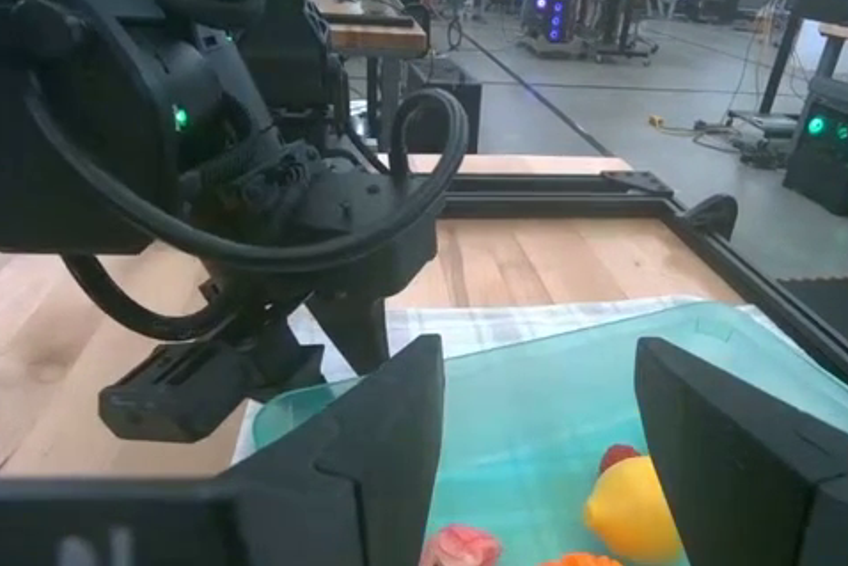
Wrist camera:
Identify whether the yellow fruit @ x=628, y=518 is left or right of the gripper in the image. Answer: Looks like right.
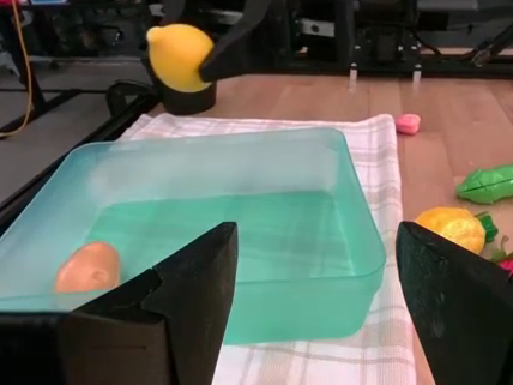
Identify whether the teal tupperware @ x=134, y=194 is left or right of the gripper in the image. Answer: Looks like left.
